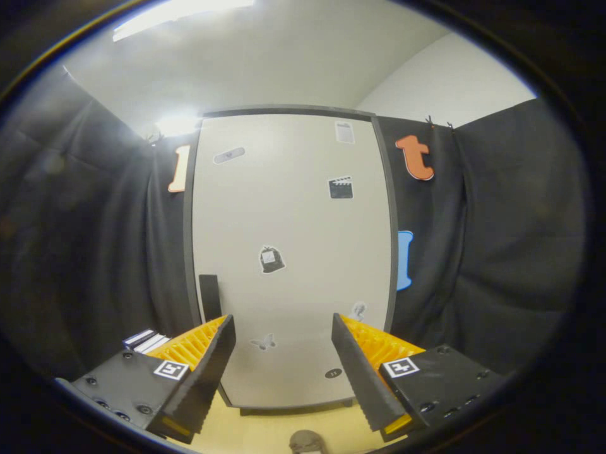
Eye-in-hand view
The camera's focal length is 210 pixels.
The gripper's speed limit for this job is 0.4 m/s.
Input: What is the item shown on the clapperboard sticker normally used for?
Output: Marking takes when filming
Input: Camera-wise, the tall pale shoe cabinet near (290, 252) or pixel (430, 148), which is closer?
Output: It's the tall pale shoe cabinet near (290, 252).
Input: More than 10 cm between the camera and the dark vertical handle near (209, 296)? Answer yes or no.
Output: yes
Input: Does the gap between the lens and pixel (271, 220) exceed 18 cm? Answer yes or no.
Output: yes
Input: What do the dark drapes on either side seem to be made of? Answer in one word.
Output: Fabric
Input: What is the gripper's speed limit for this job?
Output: The gripper's speed limit is 0.4 m/s.
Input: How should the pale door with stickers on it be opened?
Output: Grip the handle and pull gently
